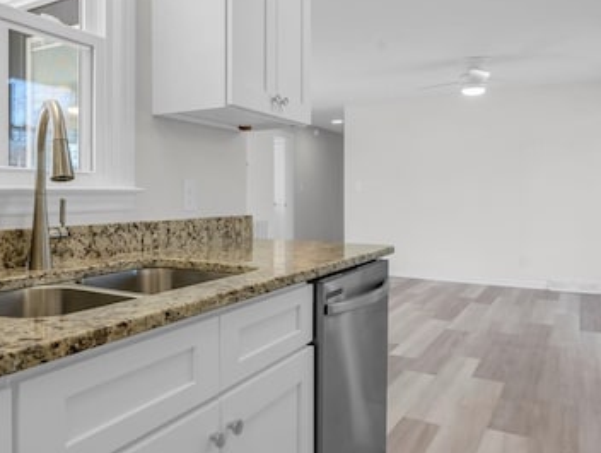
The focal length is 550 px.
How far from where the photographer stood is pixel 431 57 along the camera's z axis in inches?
206

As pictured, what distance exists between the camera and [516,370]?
12.4 ft

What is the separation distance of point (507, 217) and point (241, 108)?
5.75 metres

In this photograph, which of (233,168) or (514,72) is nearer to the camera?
(233,168)

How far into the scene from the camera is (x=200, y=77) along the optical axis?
1.87 meters

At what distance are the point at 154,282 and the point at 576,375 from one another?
3.04 metres

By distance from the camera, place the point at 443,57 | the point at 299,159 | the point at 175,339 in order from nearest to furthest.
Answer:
1. the point at 175,339
2. the point at 443,57
3. the point at 299,159

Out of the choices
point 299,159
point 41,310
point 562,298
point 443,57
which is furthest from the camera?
point 299,159

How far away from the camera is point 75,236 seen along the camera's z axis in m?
1.65

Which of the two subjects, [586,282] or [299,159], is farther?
[299,159]

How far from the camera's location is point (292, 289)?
1488mm

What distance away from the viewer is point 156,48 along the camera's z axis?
195 cm

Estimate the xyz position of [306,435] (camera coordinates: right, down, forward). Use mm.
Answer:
(7, 578, 1580)

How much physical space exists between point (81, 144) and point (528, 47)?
4.32 metres

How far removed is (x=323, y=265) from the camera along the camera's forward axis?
1604mm

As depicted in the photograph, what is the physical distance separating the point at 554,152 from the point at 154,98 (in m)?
5.87

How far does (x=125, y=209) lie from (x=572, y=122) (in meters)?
6.12

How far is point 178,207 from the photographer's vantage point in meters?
2.16

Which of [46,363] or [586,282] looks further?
[586,282]

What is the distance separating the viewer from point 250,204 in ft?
20.4

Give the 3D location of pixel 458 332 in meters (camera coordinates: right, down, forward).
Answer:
(1.23, 0.84, 4.73)

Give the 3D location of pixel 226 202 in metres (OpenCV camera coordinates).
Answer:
(-0.34, -0.11, 2.45)

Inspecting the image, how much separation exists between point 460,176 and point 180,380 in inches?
260
